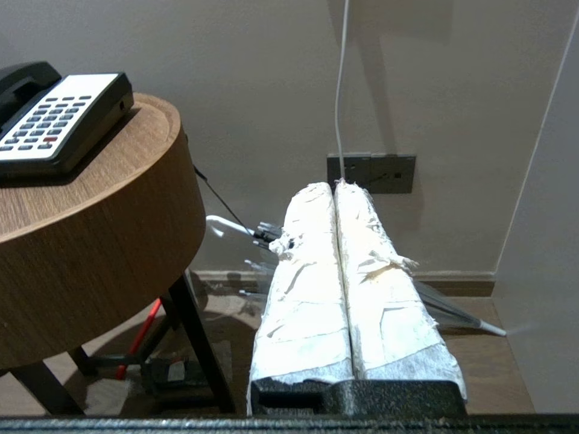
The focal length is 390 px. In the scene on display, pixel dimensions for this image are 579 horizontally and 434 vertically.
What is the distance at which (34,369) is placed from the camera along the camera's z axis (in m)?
0.475

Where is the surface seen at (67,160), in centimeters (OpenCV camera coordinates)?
(-23.5, -6.0, 41.6)

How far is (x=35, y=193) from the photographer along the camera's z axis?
0.399m

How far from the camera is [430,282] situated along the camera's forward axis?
0.967 meters

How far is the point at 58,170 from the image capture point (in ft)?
1.333

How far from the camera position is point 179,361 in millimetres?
879

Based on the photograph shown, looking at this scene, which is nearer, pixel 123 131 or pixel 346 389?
pixel 346 389

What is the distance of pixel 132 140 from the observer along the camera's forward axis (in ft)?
1.569

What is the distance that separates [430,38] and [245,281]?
0.693 metres

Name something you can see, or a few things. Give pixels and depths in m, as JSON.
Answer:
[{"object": "keys", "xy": [41, 123], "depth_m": 0.452}]

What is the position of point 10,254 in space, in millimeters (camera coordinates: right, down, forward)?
(-240, 32, 337)

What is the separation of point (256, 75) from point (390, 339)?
67.3 centimetres

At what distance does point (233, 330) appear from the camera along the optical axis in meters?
0.958

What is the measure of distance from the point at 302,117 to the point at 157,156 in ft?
1.194

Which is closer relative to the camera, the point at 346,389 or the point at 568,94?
the point at 346,389

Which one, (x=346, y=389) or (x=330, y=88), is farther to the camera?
(x=330, y=88)

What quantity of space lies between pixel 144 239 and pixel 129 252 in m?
0.021

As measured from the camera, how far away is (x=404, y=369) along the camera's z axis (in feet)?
0.222
